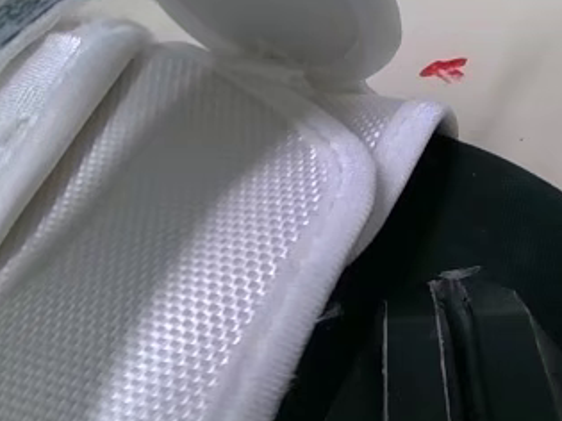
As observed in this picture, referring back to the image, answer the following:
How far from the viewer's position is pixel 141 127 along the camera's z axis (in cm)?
11.3

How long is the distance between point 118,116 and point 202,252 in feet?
0.106

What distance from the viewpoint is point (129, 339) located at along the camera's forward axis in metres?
0.086

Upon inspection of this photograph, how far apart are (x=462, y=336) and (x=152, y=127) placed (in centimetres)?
6.2

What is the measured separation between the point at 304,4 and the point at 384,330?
6.3 cm

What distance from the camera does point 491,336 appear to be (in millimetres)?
68

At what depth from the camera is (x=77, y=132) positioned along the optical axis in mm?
112

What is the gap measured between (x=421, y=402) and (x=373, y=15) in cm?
7.3

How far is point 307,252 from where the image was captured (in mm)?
89

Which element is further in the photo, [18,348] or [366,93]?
[366,93]

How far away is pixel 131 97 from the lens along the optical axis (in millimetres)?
117

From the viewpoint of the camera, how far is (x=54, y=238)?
102 millimetres

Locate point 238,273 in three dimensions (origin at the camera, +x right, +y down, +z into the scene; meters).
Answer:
(-0.005, 0.008, 0.089)

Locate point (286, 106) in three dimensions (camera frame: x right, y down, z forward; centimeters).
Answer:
(0.1, -1.6, 11.1)

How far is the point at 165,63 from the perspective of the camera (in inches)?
4.74

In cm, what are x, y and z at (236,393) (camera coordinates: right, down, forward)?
(-0.5, 2.0, 7.8)

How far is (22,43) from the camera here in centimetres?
11.7

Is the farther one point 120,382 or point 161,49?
point 161,49
